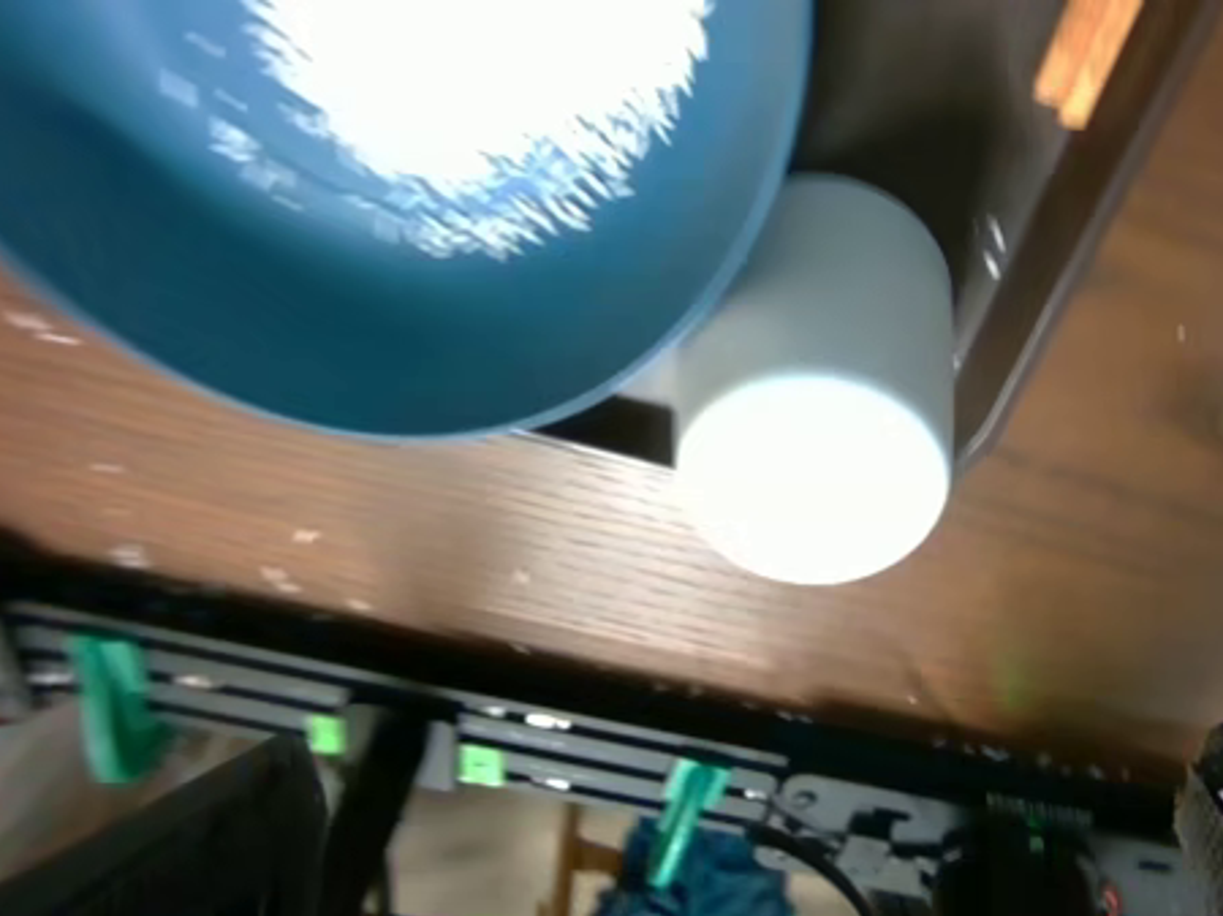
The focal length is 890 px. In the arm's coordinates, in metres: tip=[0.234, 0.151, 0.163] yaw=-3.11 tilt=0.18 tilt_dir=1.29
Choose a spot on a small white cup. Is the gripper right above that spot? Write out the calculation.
Small white cup: at (816, 365)
Going straight down, the gripper lands at: (769, 398)
Gap right in the image ≈ 0.009 m
Gap up in the image ≈ 0.006 m
Image right, in the arm's axes = (cos(yaw), sin(yaw)) = (cos(-3.11), sin(-3.11)) = (-1.000, -0.032)
Image up, in the arm's axes = (-sin(yaw), cos(yaw)) = (0.032, -1.000)
Move = gap right × image right + gap up × image up = 0.009 × (-1.000, -0.032) + 0.006 × (0.032, -1.000) = (-0.009, -0.006) m
New position = tip + move = (0.234, 0.151) + (-0.009, -0.006) = (0.225, 0.145) m
Length of the move = √((-0.009)² + (-0.006)²) = 0.011 m
Lined up (within 0.02 m)? 0.011 < 0.02, so yes
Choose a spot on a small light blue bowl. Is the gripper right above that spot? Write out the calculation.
Small light blue bowl: at (381, 341)
Going straight down, the gripper lands at: (769, 398)
Gap right in the image ≈ -0.105 m
Gap up in the image ≈ -0.018 m (measured in the arm's xy plane; from this camera angle, the point appears above the landing spot)
Image right, in the arm's axes = (cos(yaw), sin(yaw)) = (cos(-3.11), sin(-3.11)) = (-1.000, -0.032)
Image up, in the arm's axes = (-sin(yaw), cos(yaw)) = (0.032, -1.000)
Move = gap right × image right + gap up × image up = -0.105 × (-1.000, -0.032) + (-0.018) × (0.032, -1.000) = (0.104, 0.021) m
New position = tip + move = (0.234, 0.151) + (0.104, 0.021) = (0.338, 0.172) m
Length of the move = √(0.104² + 0.021²) = 0.106 m
Lined up (within 0.02 m)? 0.106 ≥ 0.02, so no
